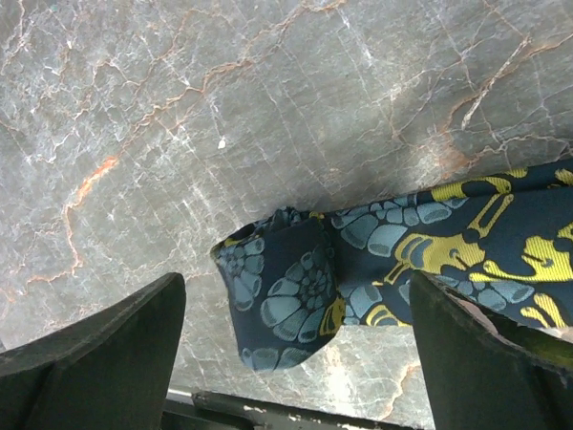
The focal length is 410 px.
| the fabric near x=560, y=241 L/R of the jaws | Right |
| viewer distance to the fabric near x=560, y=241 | 13.3 cm |
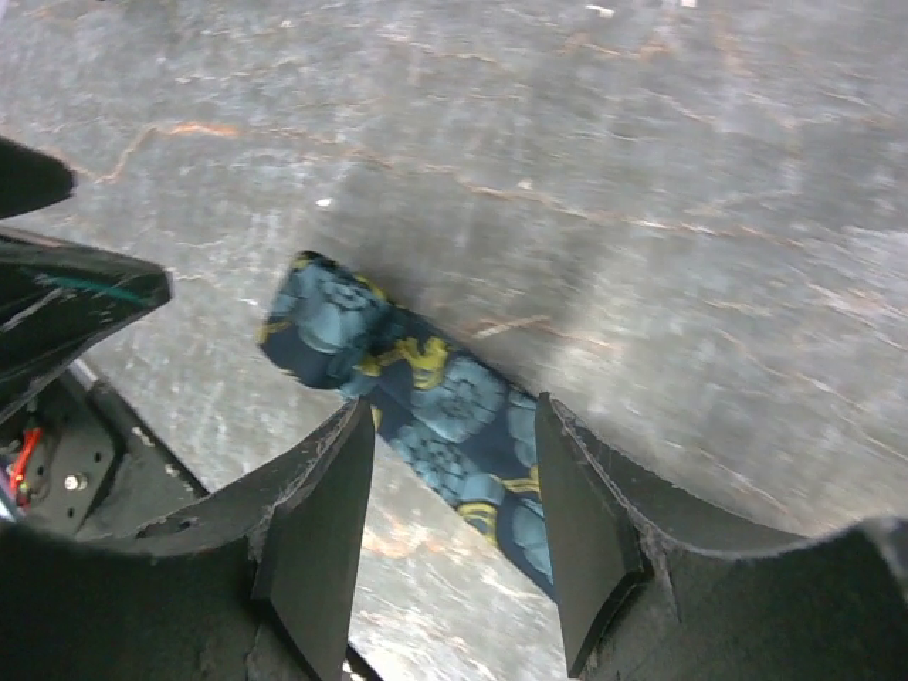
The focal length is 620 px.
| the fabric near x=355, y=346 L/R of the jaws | Left |
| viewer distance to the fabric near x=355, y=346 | 24.0 cm |
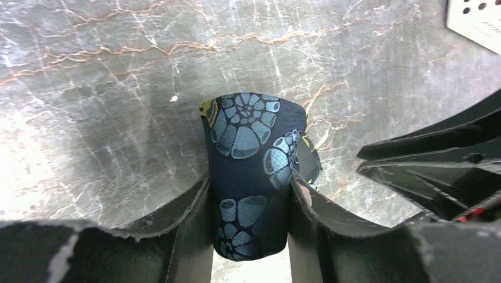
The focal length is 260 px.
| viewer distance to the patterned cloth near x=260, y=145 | 10.7 cm |
